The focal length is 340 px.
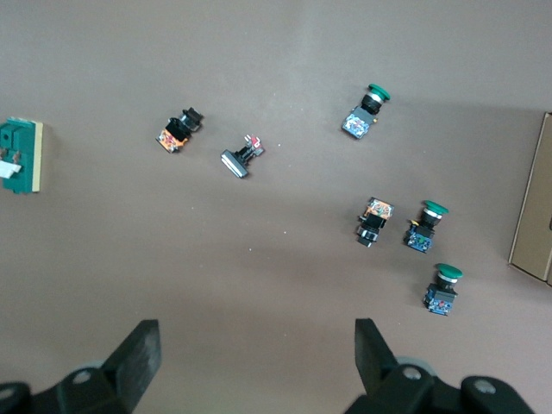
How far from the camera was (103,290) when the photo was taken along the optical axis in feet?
2.010

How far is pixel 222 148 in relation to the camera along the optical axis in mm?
548

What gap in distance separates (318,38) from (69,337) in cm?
70.1

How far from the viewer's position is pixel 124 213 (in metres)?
0.582

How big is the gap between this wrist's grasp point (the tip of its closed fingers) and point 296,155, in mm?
406

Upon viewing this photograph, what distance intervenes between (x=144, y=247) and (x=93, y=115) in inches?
9.41

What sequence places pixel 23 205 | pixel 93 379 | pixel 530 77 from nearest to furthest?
pixel 93 379 < pixel 530 77 < pixel 23 205

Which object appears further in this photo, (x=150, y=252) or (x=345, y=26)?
(x=150, y=252)

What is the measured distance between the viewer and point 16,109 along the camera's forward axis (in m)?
0.562

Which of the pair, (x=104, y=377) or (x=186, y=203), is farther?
(x=186, y=203)

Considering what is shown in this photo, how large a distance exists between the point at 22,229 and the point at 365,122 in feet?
2.061

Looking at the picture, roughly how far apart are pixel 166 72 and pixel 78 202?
0.901ft

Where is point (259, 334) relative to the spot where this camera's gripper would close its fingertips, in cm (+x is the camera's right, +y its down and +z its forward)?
(-2.4, 16.8, 43.9)

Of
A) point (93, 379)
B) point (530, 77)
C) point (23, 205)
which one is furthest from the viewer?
point (23, 205)

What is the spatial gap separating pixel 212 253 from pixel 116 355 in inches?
18.40

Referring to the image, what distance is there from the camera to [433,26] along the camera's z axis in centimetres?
49.1

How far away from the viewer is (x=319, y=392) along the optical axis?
2.013 ft

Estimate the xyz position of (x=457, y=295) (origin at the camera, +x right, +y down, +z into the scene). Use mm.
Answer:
(304, 147, 561)

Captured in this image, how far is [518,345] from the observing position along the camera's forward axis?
569 millimetres

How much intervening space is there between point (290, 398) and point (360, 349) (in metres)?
0.562

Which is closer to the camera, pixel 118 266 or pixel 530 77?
pixel 530 77

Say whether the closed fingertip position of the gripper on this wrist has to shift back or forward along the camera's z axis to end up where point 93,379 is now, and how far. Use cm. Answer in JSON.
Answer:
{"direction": "back", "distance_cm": 5.9}

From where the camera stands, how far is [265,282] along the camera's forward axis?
1.915 ft

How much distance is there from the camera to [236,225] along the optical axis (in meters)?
0.570

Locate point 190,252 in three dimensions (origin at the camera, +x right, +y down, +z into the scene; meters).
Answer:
(-0.154, 0.077, 0.585)

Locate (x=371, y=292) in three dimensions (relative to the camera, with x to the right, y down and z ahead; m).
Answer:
(0.160, 0.145, 0.572)

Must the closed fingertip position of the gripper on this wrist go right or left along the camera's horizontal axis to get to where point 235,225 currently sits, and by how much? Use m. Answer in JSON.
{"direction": "left", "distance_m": 0.061}
